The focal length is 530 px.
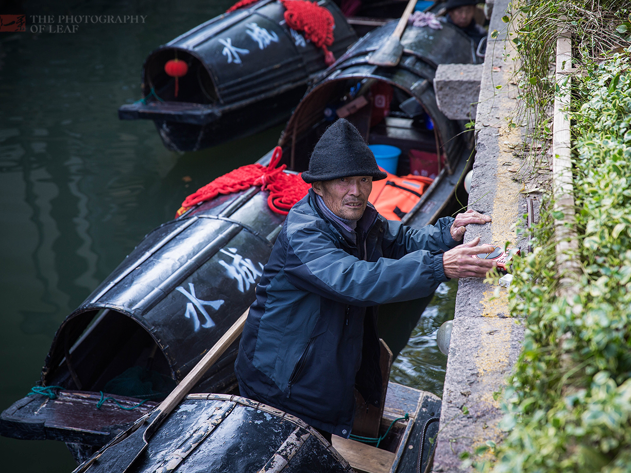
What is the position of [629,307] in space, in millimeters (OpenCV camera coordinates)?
(668, 151, 1128)

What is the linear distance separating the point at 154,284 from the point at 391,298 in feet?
6.64

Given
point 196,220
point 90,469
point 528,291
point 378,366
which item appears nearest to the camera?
point 528,291

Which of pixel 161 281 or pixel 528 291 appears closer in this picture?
pixel 528 291

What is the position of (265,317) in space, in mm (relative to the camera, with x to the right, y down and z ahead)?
(-217, 351, 2310)

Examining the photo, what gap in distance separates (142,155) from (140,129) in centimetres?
93

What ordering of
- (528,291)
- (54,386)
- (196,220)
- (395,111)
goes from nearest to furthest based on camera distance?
(528,291)
(54,386)
(196,220)
(395,111)

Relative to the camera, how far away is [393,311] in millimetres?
4632

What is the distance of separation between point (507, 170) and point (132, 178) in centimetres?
591

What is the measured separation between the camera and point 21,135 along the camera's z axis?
8.19 meters

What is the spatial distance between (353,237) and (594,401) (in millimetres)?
1402

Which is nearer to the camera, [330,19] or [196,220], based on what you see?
[196,220]

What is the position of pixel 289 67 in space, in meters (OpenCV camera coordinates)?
(-0.36, -2.34, 7.34)

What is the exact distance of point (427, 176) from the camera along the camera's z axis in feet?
19.6

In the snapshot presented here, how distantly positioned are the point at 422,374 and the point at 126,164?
5288 millimetres

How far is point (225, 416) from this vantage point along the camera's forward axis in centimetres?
223

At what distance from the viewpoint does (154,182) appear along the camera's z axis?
23.9 feet

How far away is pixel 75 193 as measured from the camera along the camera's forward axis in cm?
700

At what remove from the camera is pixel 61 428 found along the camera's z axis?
299 cm

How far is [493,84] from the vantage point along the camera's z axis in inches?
127

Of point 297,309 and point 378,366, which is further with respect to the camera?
point 378,366

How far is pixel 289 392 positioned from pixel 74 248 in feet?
15.3

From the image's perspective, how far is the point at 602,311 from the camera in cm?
112
